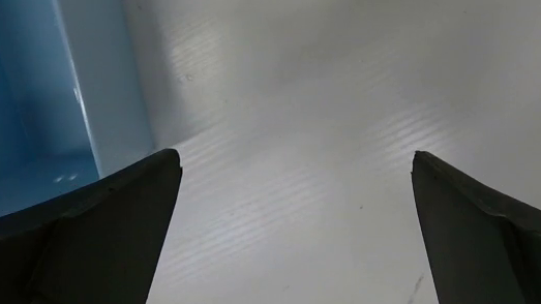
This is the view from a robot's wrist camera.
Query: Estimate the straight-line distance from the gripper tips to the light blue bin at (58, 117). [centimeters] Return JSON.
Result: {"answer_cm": 15.9}
